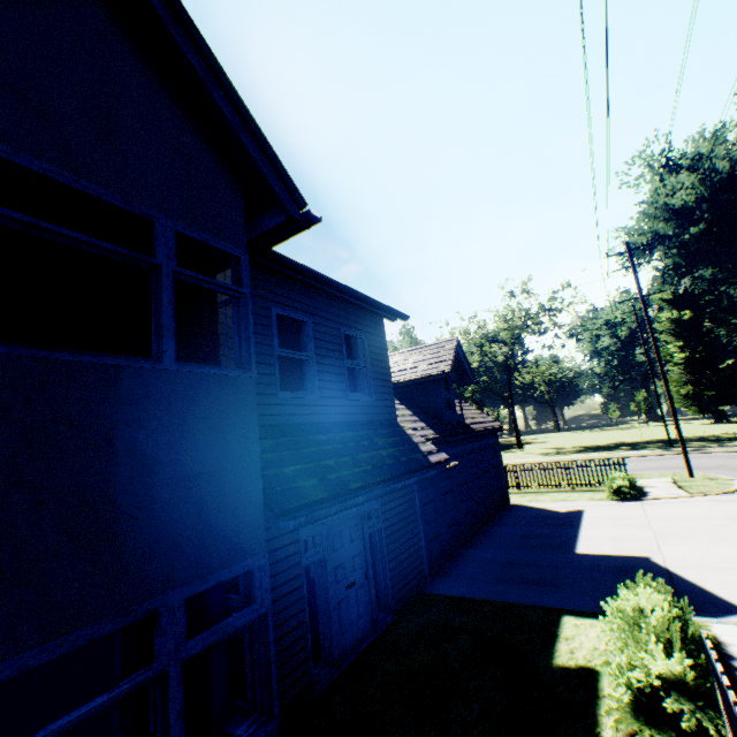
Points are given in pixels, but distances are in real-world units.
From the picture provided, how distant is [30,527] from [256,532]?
1920mm

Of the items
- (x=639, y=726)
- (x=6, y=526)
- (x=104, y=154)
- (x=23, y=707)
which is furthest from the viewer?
(x=23, y=707)

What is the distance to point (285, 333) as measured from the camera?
7094 millimetres

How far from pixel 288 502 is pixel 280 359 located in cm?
319

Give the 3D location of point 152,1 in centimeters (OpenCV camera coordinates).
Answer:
(-206, -351, 352)

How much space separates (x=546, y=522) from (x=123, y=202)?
14644 mm

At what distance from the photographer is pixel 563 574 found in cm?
859

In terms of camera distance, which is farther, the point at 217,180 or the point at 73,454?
the point at 217,180

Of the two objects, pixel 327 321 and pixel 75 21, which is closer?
pixel 75 21

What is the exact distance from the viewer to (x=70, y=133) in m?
3.16

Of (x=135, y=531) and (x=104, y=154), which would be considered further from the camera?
(x=104, y=154)

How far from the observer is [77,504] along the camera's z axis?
2.68 meters

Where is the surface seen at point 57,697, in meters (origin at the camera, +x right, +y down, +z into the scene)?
(-5.27, 5.57, 6.24)

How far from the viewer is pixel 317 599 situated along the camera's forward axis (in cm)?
623

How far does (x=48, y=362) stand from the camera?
271cm

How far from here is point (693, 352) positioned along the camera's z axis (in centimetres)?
5312

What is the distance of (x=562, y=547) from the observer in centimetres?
1033

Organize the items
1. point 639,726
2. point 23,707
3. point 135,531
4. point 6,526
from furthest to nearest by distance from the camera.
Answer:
point 23,707
point 639,726
point 135,531
point 6,526

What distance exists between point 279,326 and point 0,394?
4852mm

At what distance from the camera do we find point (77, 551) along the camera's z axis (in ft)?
8.61

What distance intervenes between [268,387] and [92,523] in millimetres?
3402

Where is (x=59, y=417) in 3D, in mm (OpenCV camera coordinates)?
(-2260, 358, 2693)

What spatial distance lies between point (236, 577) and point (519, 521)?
11.8m
